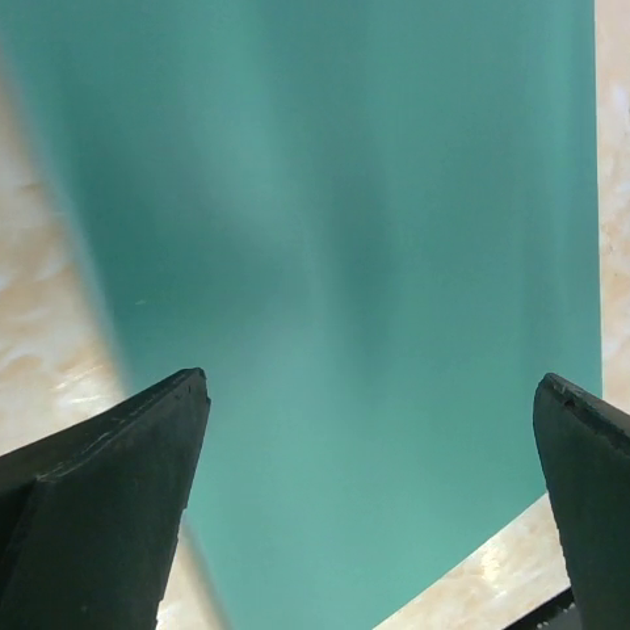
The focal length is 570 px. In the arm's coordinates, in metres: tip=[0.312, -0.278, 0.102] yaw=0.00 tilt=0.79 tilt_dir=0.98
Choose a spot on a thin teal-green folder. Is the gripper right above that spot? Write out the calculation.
Thin teal-green folder: at (319, 158)
Where the gripper would land: (259, 321)
Offset right in the image ≈ 0.025 m
Offset up in the image ≈ 0.061 m
Image right, in the arm's axes = (cos(yaw), sin(yaw)) = (cos(0.00), sin(0.00)) = (1.000, 0.000)
Image up, in the arm's axes = (-sin(yaw), cos(yaw)) = (0.000, 1.000)
Move = offset right × image right + offset up × image up = 0.025 × (1.000, 0.000) + 0.061 × (0.000, 1.000) = (0.025, 0.061) m
Target = tip + move = (0.312, -0.278) + (0.025, 0.061) = (0.337, -0.217) m
Length of the move = √(0.025² + 0.061²) = 0.066 m
Lined up (within 0.02 m)? 0.066 ≥ 0.02, so no
